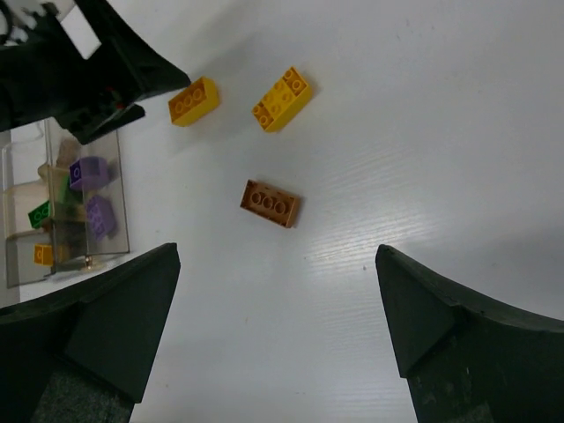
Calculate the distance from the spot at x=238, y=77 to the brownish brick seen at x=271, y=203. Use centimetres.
15.8 centimeters.
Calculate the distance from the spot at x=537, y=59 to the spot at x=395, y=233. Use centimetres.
16.3 centimeters.
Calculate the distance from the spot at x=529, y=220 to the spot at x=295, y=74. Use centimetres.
23.4 centimeters.
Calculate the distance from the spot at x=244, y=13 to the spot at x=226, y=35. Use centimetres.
3.4 centimeters.
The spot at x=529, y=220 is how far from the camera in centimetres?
24.3 centimeters.
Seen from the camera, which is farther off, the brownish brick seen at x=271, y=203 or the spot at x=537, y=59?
The brownish brick seen at x=271, y=203.
